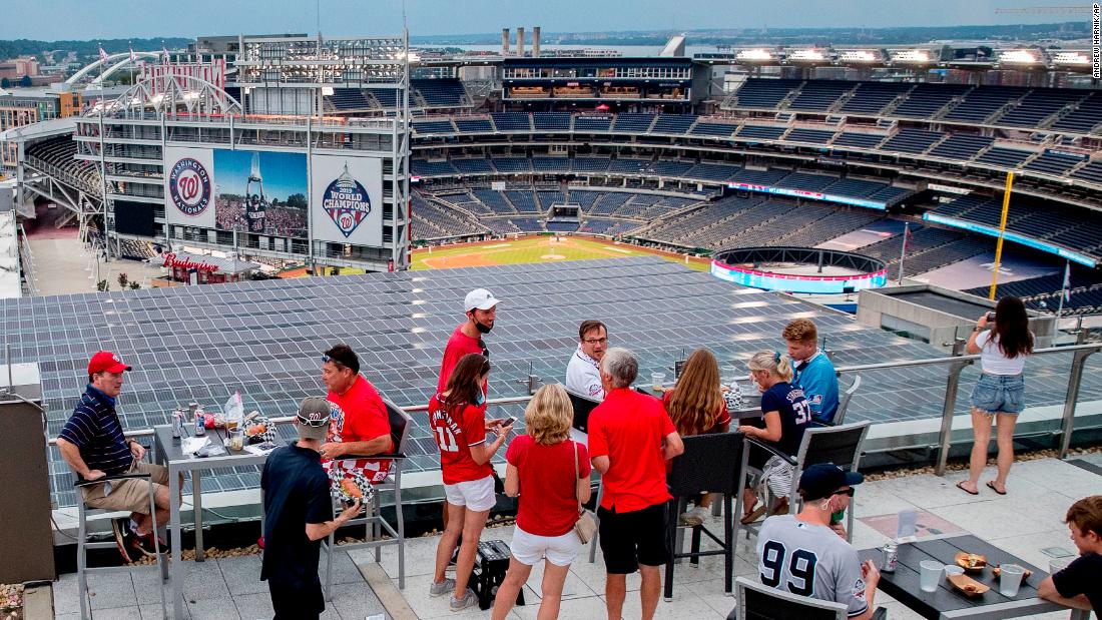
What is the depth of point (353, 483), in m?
7.125
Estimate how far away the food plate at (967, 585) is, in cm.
603.5
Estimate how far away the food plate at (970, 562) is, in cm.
629.3
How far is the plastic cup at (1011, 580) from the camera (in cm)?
599.2
